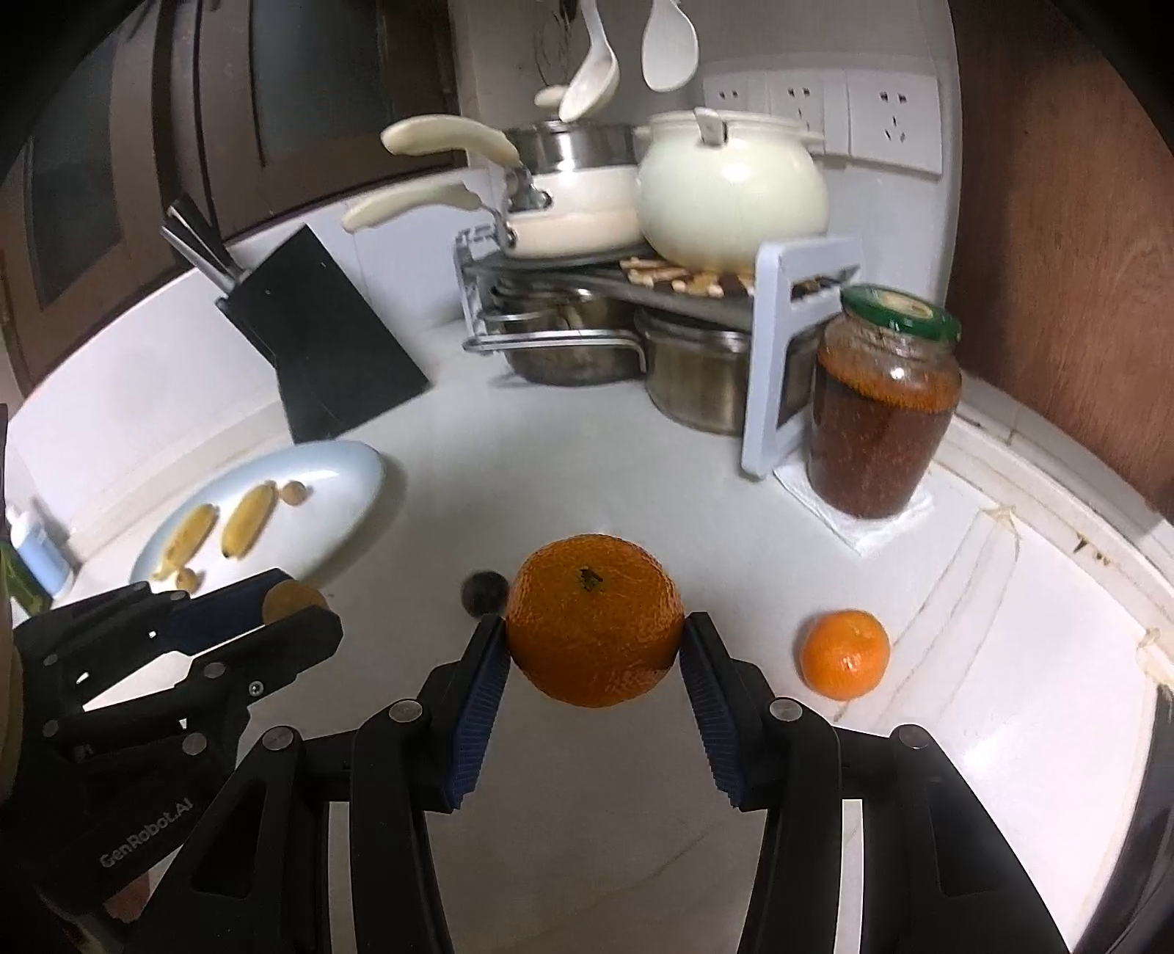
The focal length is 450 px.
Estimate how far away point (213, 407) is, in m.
0.41
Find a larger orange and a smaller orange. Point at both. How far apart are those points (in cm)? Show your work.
Larger orange: pixel (593, 610), depth ≈ 10.2 cm
Smaller orange: pixel (845, 650), depth ≈ 17.7 cm
Offset across the image ≈ 12.3 cm
Depth offset = 17.7 − 10.2 = 7.5 cm
Distance = √(offset across the image² + depth offset²) = √(12.3² + 7.5²) = 14.4 cm
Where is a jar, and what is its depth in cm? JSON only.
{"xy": [886, 392], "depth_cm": 21.4}
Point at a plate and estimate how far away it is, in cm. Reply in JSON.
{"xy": [340, 472], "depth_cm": 36.8}
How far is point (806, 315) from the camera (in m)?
0.25
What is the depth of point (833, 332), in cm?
24.0
